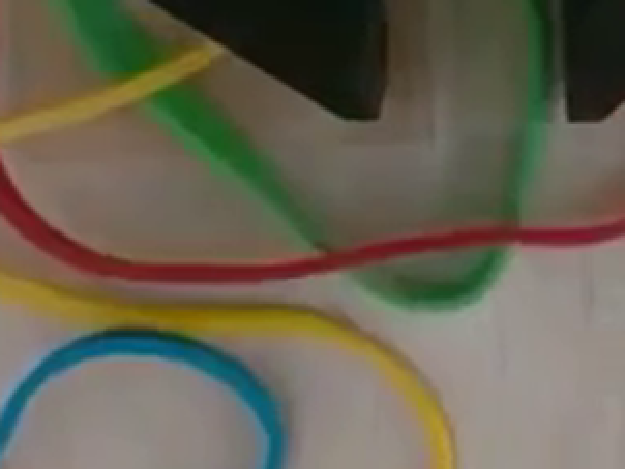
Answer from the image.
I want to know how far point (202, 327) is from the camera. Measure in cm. 11.5 centimeters
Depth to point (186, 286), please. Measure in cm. 11.6 centimeters
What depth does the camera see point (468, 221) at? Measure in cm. 11.0 centimeters
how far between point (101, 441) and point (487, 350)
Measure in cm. 4.2 centimeters
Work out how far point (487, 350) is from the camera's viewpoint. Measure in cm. 11.1 centimeters
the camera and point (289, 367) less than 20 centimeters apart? Yes
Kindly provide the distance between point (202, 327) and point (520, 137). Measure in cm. 3.9 centimeters
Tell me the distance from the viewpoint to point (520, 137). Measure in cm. 10.9 centimeters
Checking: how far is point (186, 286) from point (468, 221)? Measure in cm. 3.0 centimeters
